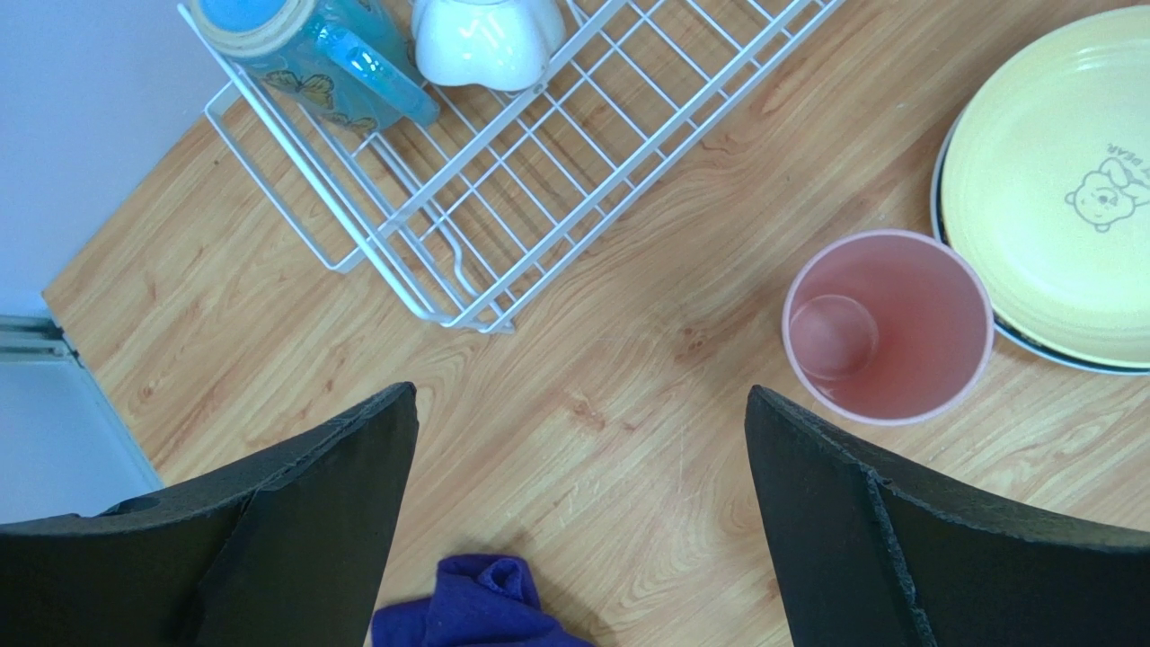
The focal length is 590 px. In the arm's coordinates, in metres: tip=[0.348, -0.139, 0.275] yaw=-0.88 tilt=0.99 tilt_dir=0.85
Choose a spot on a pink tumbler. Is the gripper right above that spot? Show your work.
Pink tumbler: at (888, 315)
Spot straight below the gripper: (674, 394)
Gap right in the picture ≈ 0.133 m
Gap up in the picture ≈ 0.050 m
Picture right, in the arm's axes = (cos(yaw), sin(yaw)) = (cos(-0.88), sin(-0.88)) = (0.637, -0.771)
Picture up, in the arm's axes = (-sin(yaw), cos(yaw)) = (0.771, 0.637)
Move = gap right · picture right + gap up · picture up = 0.133 · (0.637, -0.771) + 0.050 · (0.771, 0.637) = (0.123, -0.071) m
Target = tip + move = (0.348, -0.139) + (0.123, -0.071) = (0.471, -0.210) m
Distance to move = √(0.123² + (-0.071)²) = 0.142 m
Lined up (within 0.02 m)? 0.142 ≥ 0.02, so no
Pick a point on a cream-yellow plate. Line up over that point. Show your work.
Cream-yellow plate: at (1048, 155)
Spot straight below the gripper: (674, 394)
Gap right in the picture ≈ 0.226 m
Gap up in the picture ≈ 0.145 m
Picture right, in the arm's axes = (cos(yaw), sin(yaw)) = (cos(-0.88), sin(-0.88)) = (0.637, -0.771)
Picture up, in the arm's axes = (-sin(yaw), cos(yaw)) = (0.771, 0.637)
Move = gap right · picture right + gap up · picture up = 0.226 · (0.637, -0.771) + 0.145 · (0.771, 0.637) = (0.256, -0.082) m
Target = tip + move = (0.348, -0.139) + (0.256, -0.082) = (0.604, -0.221) m
Distance to move = √(0.256² + (-0.082)²) = 0.269 m
Already lined up (within 0.02 m)? 0.269 ≥ 0.02, so no
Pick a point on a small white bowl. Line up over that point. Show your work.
Small white bowl: at (489, 41)
Spot straight below the gripper: (674, 394)
Gap right in the picture ≈ -0.094 m
Gap up in the picture ≈ 0.201 m
Picture right, in the arm's axes = (cos(yaw), sin(yaw)) = (cos(-0.88), sin(-0.88)) = (0.637, -0.771)
Picture up, in the arm's axes = (-sin(yaw), cos(yaw)) = (0.771, 0.637)
Move = gap right · picture right + gap up · picture up = -0.094 · (0.637, -0.771) + 0.201 · (0.771, 0.637) = (0.095, 0.201) m
Target = tip + move = (0.348, -0.139) + (0.095, 0.201) = (0.443, 0.062) m
Distance to move = √(0.095² + 0.201²) = 0.222 m
Already lined up (within 0.02 m)? 0.222 ≥ 0.02, so no
